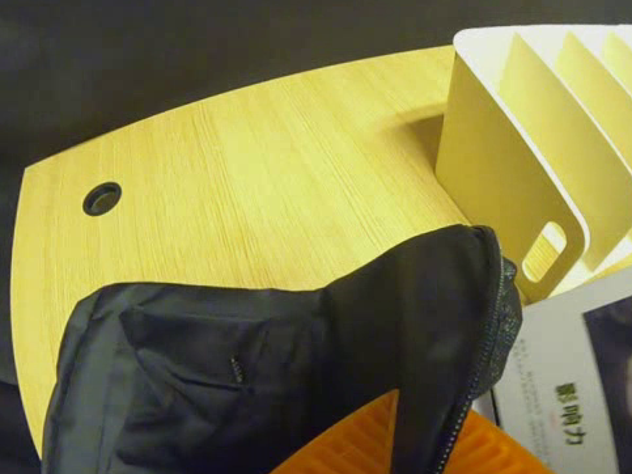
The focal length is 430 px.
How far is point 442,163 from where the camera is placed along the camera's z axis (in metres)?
0.468

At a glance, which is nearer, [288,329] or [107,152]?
[288,329]

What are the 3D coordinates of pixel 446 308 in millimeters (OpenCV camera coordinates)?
(44, 28, 137)

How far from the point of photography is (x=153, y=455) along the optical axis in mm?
263

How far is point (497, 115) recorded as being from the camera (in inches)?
12.93

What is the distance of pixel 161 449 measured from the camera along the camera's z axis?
10.52 inches

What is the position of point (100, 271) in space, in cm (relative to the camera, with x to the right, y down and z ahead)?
(-25.7, 4.5, 44.6)

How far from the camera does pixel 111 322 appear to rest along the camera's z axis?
323 millimetres

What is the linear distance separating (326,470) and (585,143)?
0.389 m

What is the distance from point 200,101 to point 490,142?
1.446 ft

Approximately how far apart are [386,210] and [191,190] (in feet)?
0.793

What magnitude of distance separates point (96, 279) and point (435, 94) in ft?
1.808

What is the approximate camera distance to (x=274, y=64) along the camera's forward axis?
1.926 ft

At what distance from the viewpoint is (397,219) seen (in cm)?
46.8

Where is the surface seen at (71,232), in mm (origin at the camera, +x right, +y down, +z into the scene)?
(-322, -6, 478)

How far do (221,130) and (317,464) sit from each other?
0.538m

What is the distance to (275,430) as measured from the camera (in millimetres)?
281

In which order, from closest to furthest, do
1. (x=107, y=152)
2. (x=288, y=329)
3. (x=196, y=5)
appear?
(x=288, y=329) → (x=196, y=5) → (x=107, y=152)

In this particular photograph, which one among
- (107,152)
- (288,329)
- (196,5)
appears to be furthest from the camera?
(107,152)

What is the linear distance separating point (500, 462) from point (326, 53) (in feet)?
2.113

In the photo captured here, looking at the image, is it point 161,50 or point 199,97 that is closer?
point 161,50

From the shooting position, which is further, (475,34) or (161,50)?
(161,50)

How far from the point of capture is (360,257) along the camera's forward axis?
443mm
